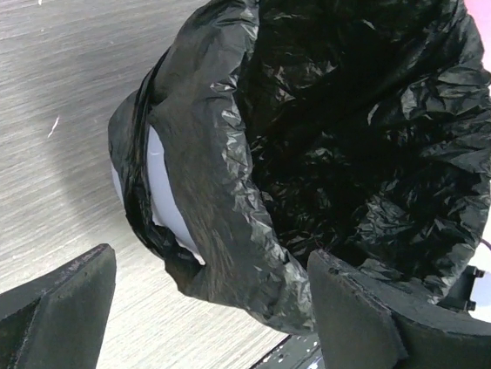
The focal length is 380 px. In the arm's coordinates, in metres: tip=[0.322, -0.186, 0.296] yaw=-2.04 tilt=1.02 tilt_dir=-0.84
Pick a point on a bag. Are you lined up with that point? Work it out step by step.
Bag: pixel (310, 99)
Spot straight below the gripper: (77, 234)
Offset right in the picture: about 0.192 m
Offset up in the picture: about 0.134 m
Picture right, in the arm's axes = (cos(yaw), sin(yaw)) = (cos(-2.04), sin(-2.04)) = (-0.452, -0.892)
Picture up, in the arm's axes = (-sin(yaw), cos(yaw)) = (0.892, -0.452)
Move = offset right * picture right + offset up * picture up = 0.192 * (-0.452, -0.892) + 0.134 * (0.892, -0.452) = (0.033, -0.232) m
Goal = tip + move = (0.322, -0.186) + (0.033, -0.232) = (0.355, -0.418) m
Length of the move = sqrt(0.033^2 + (-0.232)^2) = 0.234 m
Lined up (within 0.02 m)? 0.234 >= 0.02, so no
